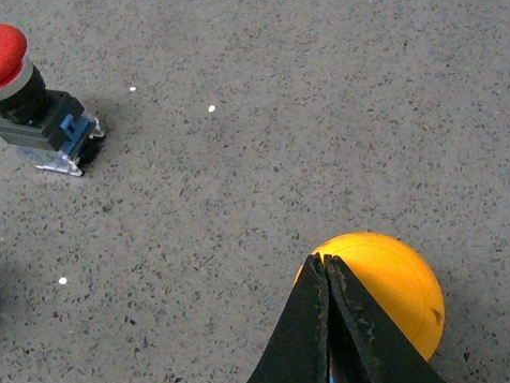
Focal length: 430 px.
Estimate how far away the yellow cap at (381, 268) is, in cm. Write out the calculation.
Real span ≈ 3.3 cm
Endpoints: (346, 234), (443, 327)
Span in the image = sqrt((443 - 346)^2 + (327 - 234)^2) = 134 px
Depth = focal length * real span / span in the image = 430 * 3.3 / 134 = 10.6 cm
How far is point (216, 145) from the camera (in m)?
0.241
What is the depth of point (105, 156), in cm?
24.7
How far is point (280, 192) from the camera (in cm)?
21.9
